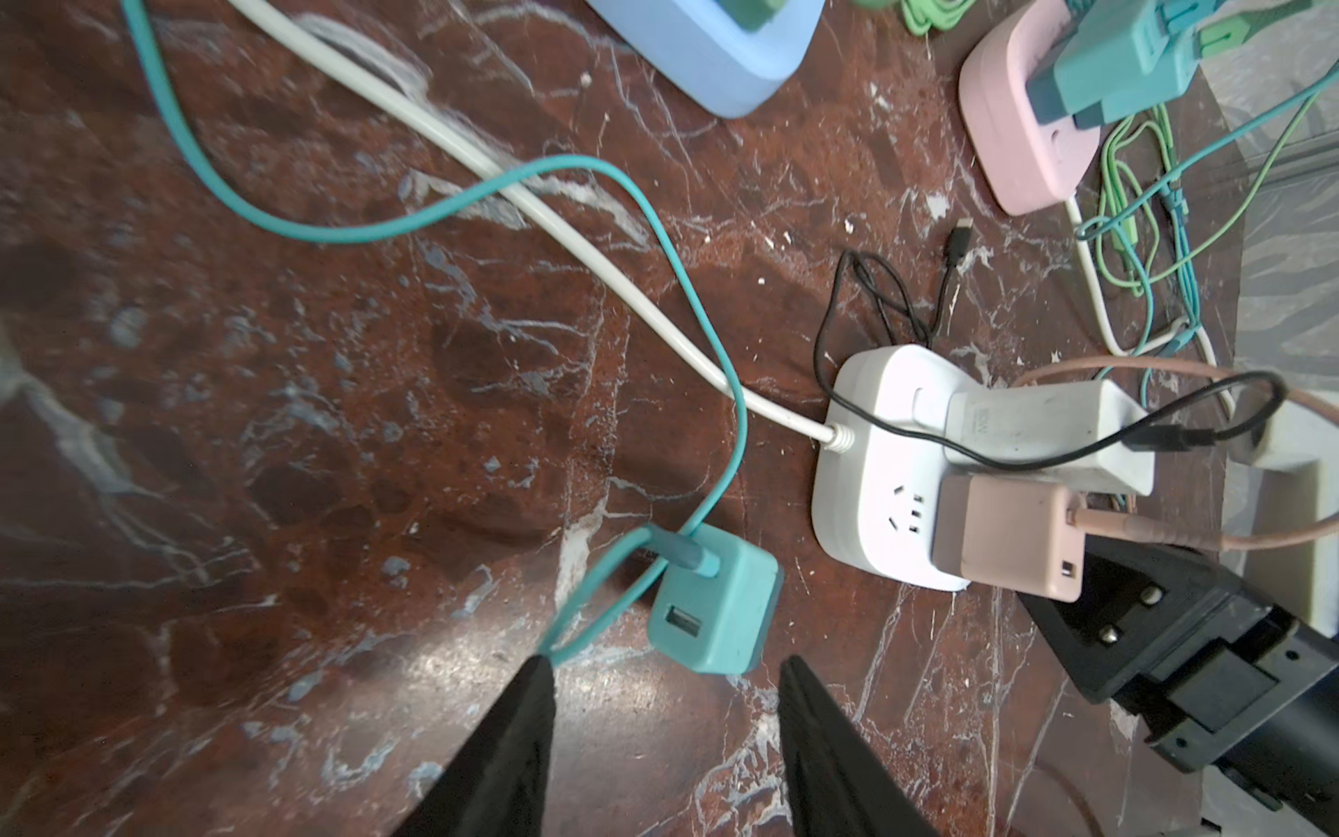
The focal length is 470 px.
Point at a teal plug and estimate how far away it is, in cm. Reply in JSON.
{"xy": [713, 608], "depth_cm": 14.9}
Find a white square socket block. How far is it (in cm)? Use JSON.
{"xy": [876, 483], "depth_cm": 19.6}
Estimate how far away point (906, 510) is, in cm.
20.5
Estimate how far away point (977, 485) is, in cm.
20.1
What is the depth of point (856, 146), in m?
0.237
